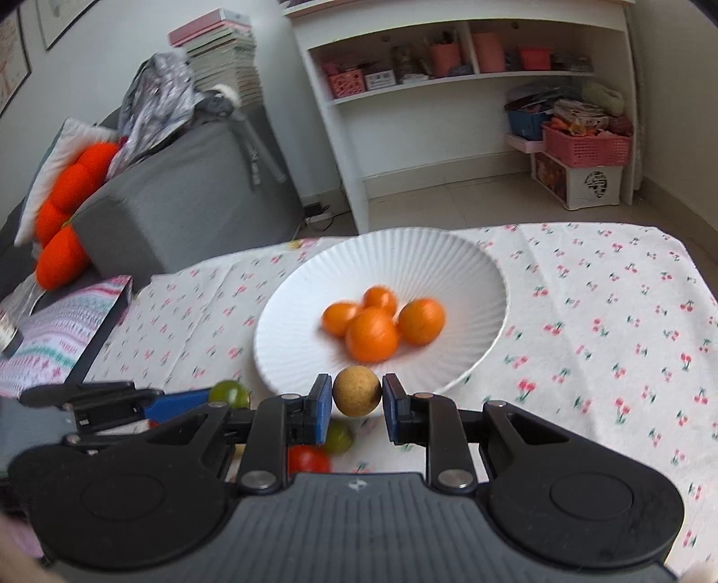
<question>Identify whichever of the surface at <334, 215> and the surface at <640, 273> lies farther from the camera. Answer in a sentence.</question>
<answer>The surface at <334, 215> is further away.</answer>
<question>Determine the distance from the surface at <640, 273> to the surface at <459, 528>. Tell me briefly.</question>
<answer>13.3 inches or so.</answer>
<question>Identify whichever of the surface at <459, 528> and the surface at <413, 410> lies farther from the camera. Answer in a sentence.</question>
<answer>The surface at <413, 410> is further away.</answer>
<question>What is the depth value of the surface at <246, 463>? Tell me briefly.</question>
<answer>Maybe 2.4 inches.</answer>
<question>Can you tell how far the surface at <588, 167> is from the camera? Tell me briefly.</question>
<answer>31.6 inches or so.</answer>
<question>Give the depth of the surface at <412, 129> relative to the camera. Tell me briefly.</question>
<answer>Somewhere near 44.9 inches.</answer>
<question>Please estimate how far the surface at <413, 410> lies from the surface at <334, 215>. Tell me briefly.</question>
<answer>Roughly 48.8 inches.</answer>
<question>Tell me how far it is between the surface at <246, 463> and the surface at <588, 167>. Tell me briefly.</question>
<answer>Approximately 45.7 inches.</answer>
